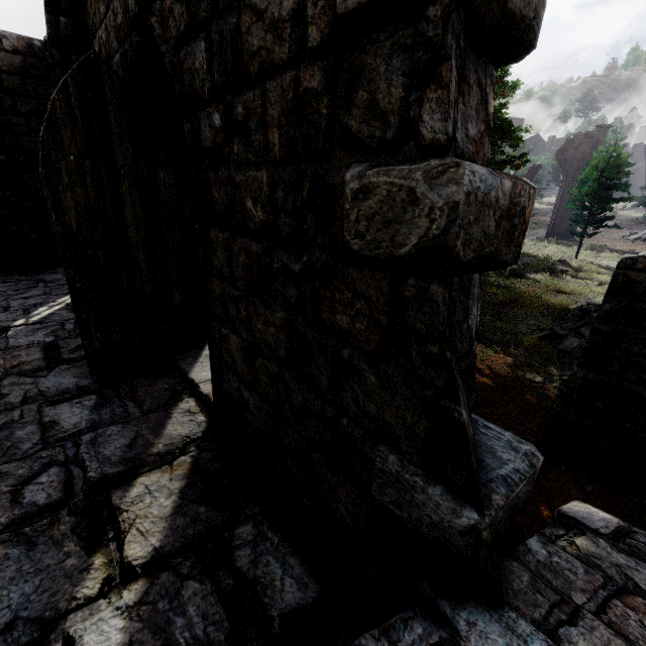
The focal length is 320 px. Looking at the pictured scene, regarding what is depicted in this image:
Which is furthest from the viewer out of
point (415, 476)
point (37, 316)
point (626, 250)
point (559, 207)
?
point (559, 207)

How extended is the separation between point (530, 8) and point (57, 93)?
4.19 meters

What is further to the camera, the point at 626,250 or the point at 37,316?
the point at 626,250

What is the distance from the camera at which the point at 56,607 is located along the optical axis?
2053 mm

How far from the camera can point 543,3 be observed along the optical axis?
4.62ft

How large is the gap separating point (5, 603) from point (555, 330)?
1371 centimetres

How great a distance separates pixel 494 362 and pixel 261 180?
358 inches

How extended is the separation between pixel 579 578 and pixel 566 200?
39919 mm

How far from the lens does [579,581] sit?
5.32 feet

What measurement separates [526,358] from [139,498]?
33.5ft

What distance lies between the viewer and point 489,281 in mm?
17797

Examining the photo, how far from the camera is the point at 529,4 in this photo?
1.35 metres

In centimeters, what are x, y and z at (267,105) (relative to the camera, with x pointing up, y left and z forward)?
(133, 34, 197)

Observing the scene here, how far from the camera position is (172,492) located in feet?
9.46

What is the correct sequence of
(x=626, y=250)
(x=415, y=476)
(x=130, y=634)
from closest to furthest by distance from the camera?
1. (x=415, y=476)
2. (x=130, y=634)
3. (x=626, y=250)

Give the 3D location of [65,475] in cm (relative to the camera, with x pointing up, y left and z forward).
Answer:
(-141, 238, 298)

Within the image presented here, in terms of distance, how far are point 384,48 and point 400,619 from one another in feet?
7.80

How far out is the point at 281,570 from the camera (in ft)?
7.63

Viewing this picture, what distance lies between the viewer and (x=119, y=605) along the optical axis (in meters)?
2.08

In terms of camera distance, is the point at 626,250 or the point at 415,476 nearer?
the point at 415,476

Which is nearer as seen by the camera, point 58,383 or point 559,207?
point 58,383

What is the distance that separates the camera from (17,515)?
2.60m

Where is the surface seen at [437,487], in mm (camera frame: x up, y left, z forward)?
(-777, -542, 1529)
